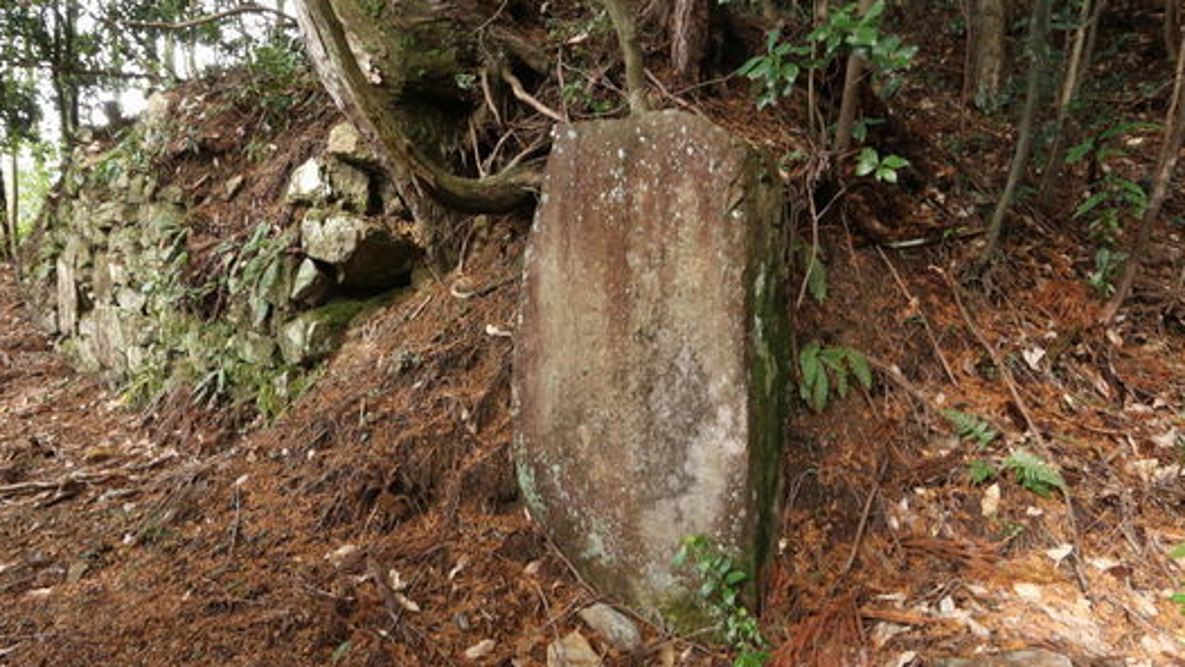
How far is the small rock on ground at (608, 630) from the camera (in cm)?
259.2
